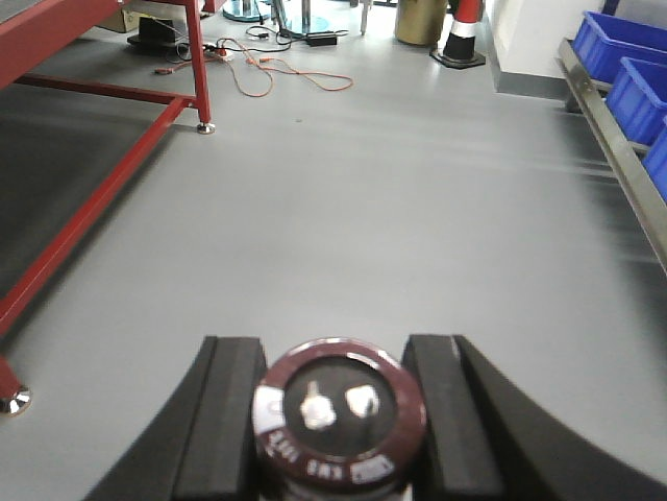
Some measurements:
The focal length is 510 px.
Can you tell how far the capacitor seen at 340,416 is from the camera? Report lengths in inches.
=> 3.9 inches.
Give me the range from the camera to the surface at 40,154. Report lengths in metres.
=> 2.034 metres.
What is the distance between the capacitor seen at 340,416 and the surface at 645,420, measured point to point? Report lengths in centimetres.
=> 146.5 centimetres.
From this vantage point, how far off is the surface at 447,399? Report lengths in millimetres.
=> 106 millimetres.
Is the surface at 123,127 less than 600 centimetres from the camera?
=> Yes.
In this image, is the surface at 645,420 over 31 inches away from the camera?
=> Yes.
